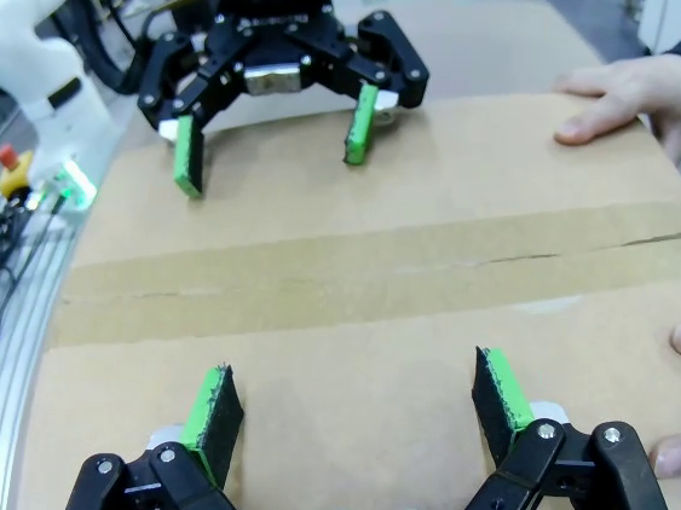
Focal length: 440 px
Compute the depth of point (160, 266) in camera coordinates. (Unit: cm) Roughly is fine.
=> 20 centimetres
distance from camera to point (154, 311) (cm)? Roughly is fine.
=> 18 centimetres
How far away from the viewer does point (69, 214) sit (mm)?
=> 602 millimetres
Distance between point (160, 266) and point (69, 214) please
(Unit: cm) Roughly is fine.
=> 53 centimetres
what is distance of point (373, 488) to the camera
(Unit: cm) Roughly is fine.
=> 13 centimetres
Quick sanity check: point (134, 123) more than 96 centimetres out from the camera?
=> no
